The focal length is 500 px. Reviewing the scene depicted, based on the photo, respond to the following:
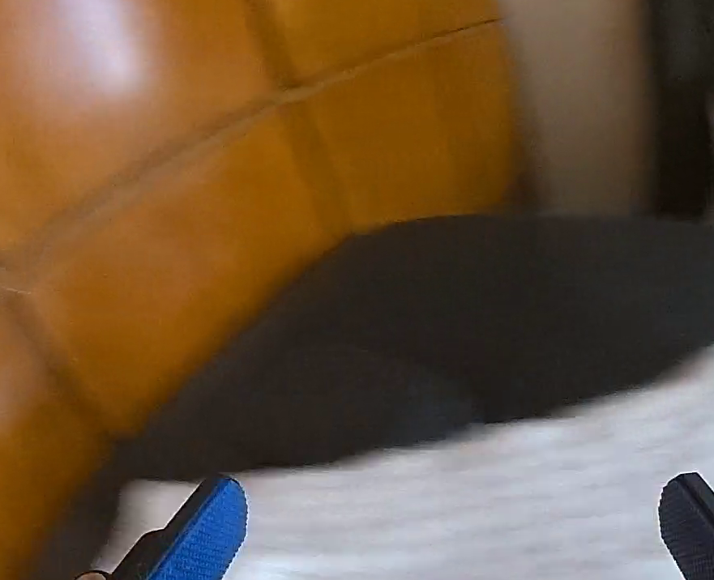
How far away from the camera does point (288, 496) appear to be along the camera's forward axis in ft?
0.903

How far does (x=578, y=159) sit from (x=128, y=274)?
1.036 meters

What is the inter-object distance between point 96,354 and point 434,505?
299 millimetres

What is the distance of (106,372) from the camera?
1.259ft

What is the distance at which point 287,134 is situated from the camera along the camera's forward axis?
52.1 centimetres

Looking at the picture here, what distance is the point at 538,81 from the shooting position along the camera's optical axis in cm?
103.7

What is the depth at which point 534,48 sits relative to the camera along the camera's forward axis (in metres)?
0.994

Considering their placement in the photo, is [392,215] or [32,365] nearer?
[32,365]

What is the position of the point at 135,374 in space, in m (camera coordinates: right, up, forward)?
(-0.196, -0.068, 0.404)

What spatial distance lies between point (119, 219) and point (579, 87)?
3.251 ft

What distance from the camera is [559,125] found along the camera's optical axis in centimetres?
106.7

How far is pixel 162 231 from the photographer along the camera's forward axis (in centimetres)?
42.2

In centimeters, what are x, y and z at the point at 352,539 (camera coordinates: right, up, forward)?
(-0.6, -12.8, 23.7)

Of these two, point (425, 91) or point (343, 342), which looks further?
point (425, 91)

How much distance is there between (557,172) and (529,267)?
87.5 centimetres

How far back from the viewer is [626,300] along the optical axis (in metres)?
0.308

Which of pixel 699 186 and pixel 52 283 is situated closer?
pixel 52 283

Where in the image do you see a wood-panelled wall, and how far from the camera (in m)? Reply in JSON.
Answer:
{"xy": [94, 78], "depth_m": 0.352}
